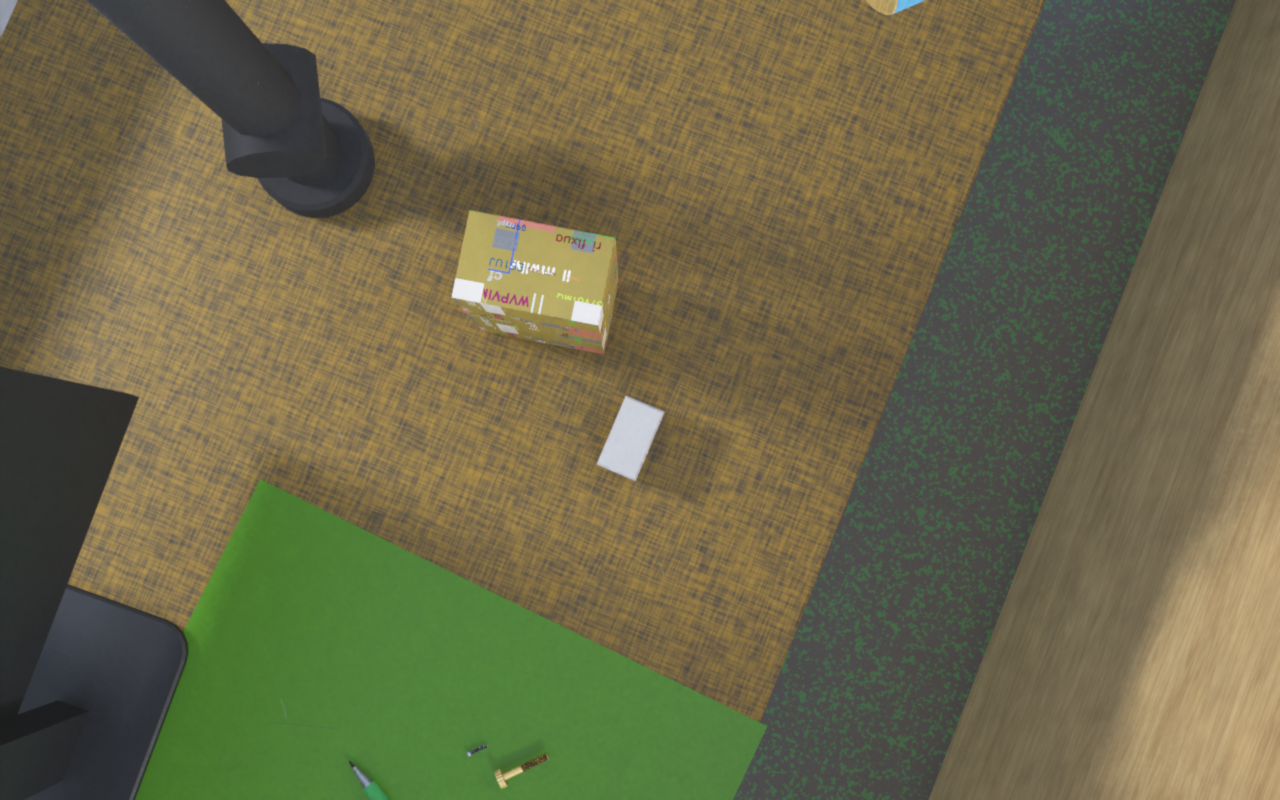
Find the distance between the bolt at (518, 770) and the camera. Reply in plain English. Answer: The range from the camera to the bolt at (518, 770) is 100.3 cm.
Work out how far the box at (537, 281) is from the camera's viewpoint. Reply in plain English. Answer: Along the camera's viewing axis, the box at (537, 281) is 86.5 cm out.
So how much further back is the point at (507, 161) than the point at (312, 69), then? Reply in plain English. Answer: The front-to-back separation from the point at (312, 69) back to the point at (507, 161) is 14.5 cm.
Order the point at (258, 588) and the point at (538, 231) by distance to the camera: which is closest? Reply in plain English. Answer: When the point at (258, 588) and the point at (538, 231) are compared by distance to the camera, the closer is the point at (538, 231).
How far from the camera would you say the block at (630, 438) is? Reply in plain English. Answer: The camera is separated from the block at (630, 438) by 99.8 cm.
